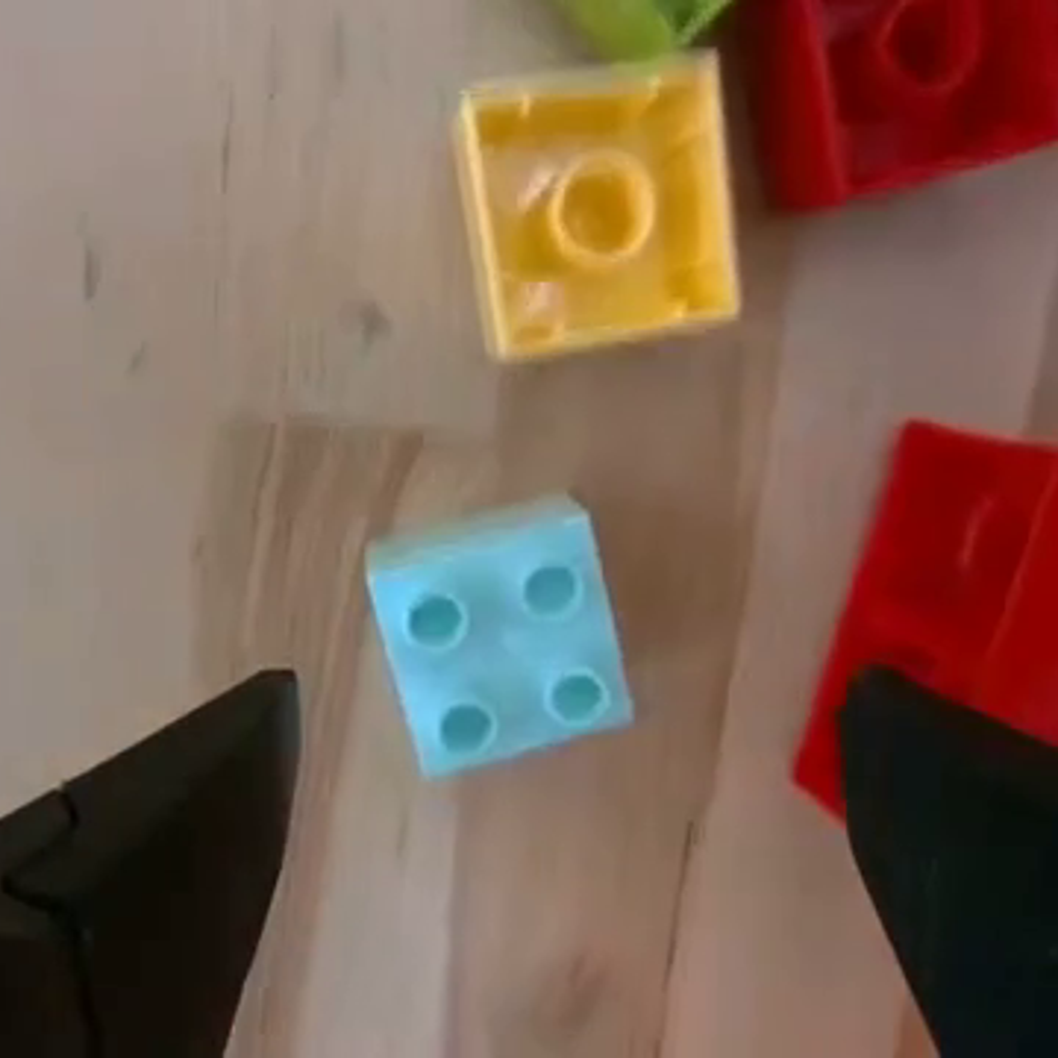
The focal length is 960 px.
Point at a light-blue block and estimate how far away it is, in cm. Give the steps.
Position in the image: (501, 636)
Endpoints: (388, 664), (609, 605)
Apparent size = √((609 - 388)² + (664 - 605)²) = 229 px
Actual size ≈ 3.1 cm
Distance from the camera = focal length · actual size / apparent size = 960 · 3.1 / 229 = 13.0 cm
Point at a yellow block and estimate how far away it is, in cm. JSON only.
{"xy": [601, 204], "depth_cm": 12.0}
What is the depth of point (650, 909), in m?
0.17
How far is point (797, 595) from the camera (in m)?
0.15
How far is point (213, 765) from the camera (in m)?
0.08
